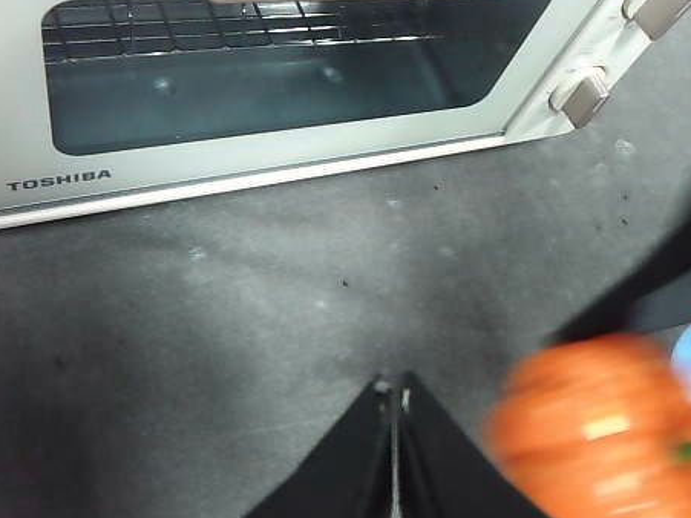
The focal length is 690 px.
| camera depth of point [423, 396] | 0.11 m |
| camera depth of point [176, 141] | 0.33 m |
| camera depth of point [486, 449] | 0.36 m |
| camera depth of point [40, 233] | 0.36 m |
